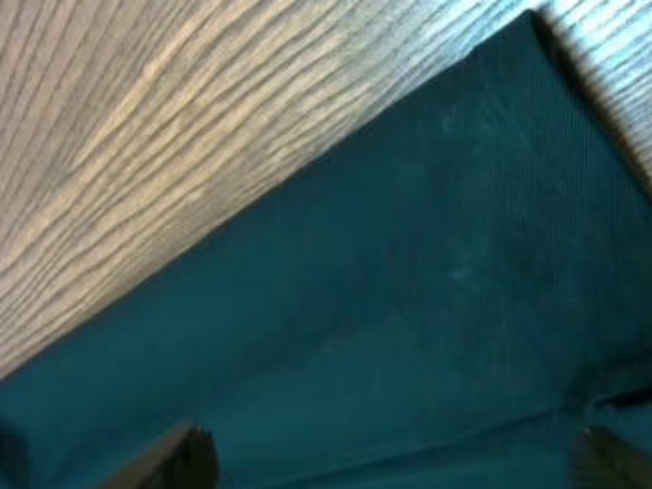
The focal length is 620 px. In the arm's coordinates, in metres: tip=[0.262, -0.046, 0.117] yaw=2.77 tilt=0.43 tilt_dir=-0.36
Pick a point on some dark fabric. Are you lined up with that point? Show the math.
Dark fabric: at (446, 306)
Spot straight below the gripper: (545, 205)
Offset right in the picture ≈ -0.032 m
Offset up in the picture ≈ -0.047 m
Picture right, in the arm's axes = (cos(yaw), sin(yaw)) = (cos(2.77), sin(2.77)) = (-0.932, 0.363)
Picture up, in the arm's axes = (-sin(yaw), cos(yaw)) = (-0.363, -0.932)
Move = offset right * picture right + offset up * picture up = -0.032 * (-0.932, 0.363) + (-0.047) * (-0.363, -0.932) = (0.047, 0.032) m
New position = tip + move = (0.262, -0.046) + (0.047, 0.032) = (0.309, -0.014) m
Length of the move = sqrt(0.047^2 + 0.032^2) = 0.057 m
Lined up (within 0.02 m)? 0.057 >= 0.02, so no
